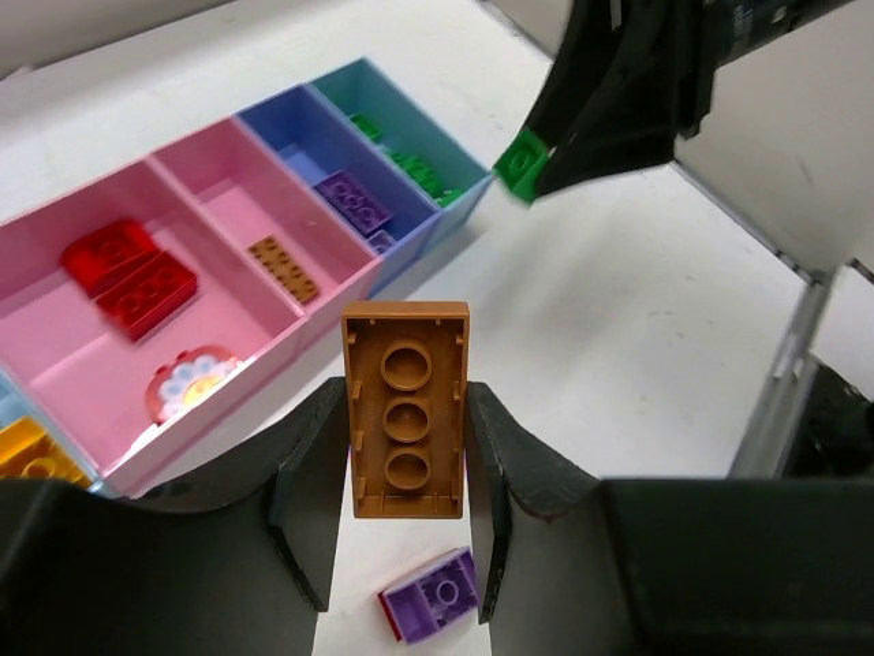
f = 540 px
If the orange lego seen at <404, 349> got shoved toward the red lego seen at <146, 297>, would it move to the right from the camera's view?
no
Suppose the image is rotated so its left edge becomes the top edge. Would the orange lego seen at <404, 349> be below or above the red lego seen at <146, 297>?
below
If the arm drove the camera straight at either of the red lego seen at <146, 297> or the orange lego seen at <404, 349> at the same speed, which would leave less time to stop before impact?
the orange lego
